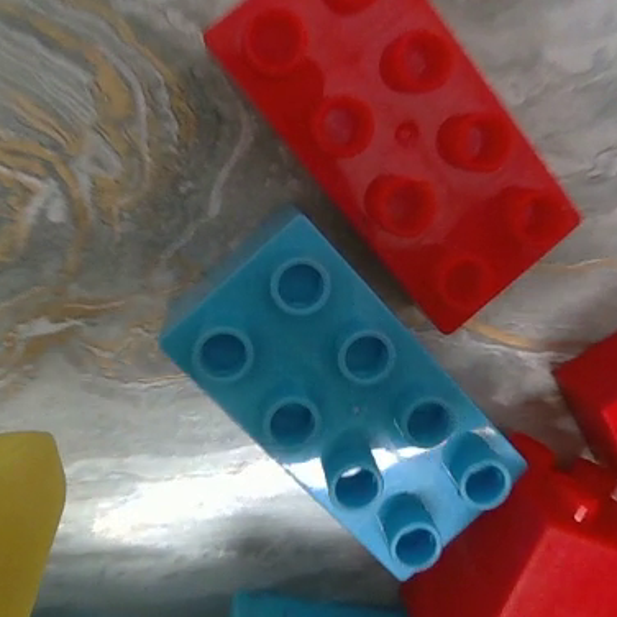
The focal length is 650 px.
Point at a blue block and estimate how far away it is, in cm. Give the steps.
Location: (283, 337)
Endpoints: (276, 459), (412, 335)
Apparent span = √((412 − 276)² + (459 − 335)²) = 184 px
Physical span ≈ 3.1 cm
Distance from the camera = focal length × physical span ÷ apparent span = 650 × 3.1 ÷ 184 = 11.0 cm
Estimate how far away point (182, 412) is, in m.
0.124
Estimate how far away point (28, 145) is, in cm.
11.2
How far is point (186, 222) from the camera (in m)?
0.119
